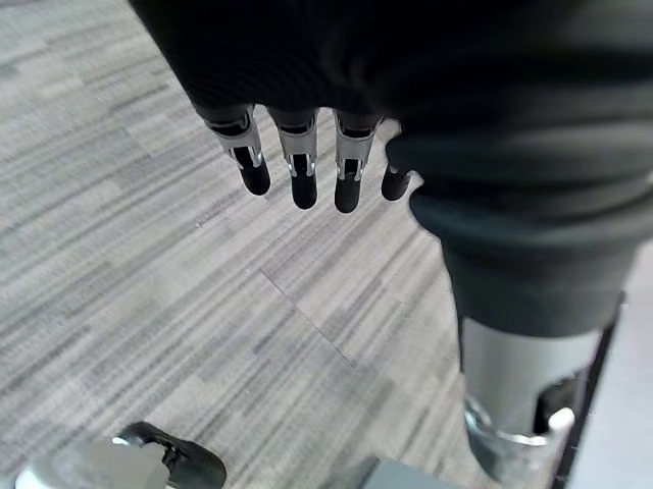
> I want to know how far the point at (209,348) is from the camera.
55.0cm
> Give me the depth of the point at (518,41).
4.0cm
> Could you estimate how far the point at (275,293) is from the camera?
62.5cm
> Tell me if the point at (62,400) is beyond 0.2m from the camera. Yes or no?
Yes
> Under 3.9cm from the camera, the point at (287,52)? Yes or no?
No
